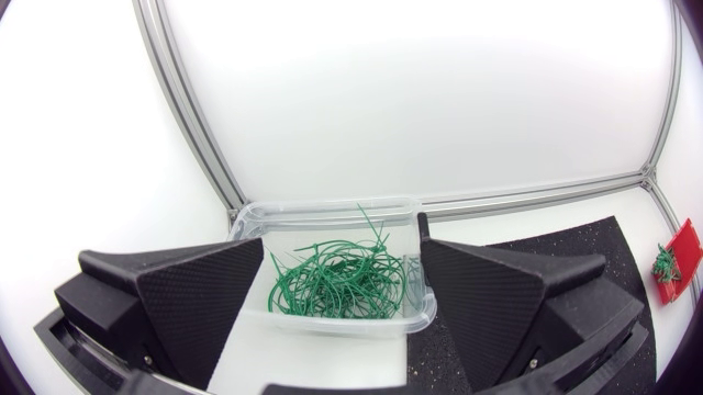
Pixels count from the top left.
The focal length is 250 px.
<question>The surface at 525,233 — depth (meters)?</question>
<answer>0.425 meters</answer>
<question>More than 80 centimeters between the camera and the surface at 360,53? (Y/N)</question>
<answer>N</answer>
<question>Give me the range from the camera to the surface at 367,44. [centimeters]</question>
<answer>33.3 centimeters</answer>
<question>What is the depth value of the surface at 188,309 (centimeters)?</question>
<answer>5.9 centimeters</answer>
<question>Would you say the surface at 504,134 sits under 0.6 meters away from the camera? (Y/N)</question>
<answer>Y</answer>
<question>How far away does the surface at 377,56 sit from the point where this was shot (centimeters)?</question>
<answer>34.5 centimeters</answer>
